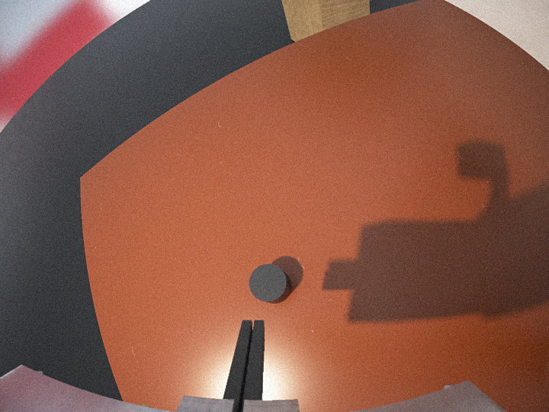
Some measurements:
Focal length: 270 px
Operator: From where the camera is, is pixel 118,143 the more distant one compared to the cylinder at 270,284?
Robot: Yes.
Operator: Estimate the real-world distance between pixel 113,327 and the cylinder at 270,284.
Robot: 19.7 centimetres.
Operator: Which sits further from the lens, pixel 459,9 or pixel 542,318?
Robot: Pixel 459,9.
Operator: Which is nearer in depth, pixel 385,62 or pixel 113,327?
Robot: Pixel 113,327.
